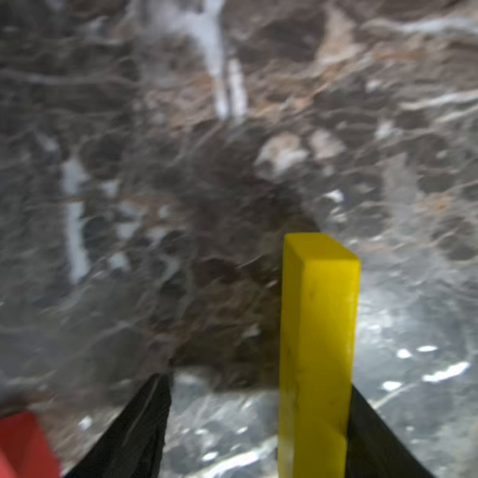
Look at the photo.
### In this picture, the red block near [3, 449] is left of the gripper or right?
To line up with the red block near [3, 449], the gripper must shift left.

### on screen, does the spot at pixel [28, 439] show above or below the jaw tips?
The spot at pixel [28, 439] appears below the jaw tips in the image.

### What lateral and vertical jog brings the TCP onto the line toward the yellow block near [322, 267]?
Centering the claw on the yellow block near [322, 267] means moving it 1.9 cm to the right and 5.2 cm up.

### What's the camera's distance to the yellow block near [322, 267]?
The distance between the camera and the yellow block near [322, 267] comes out to 6.3 cm.

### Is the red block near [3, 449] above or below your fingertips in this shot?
The red block near [3, 449] appears below the fingertips in the shot.

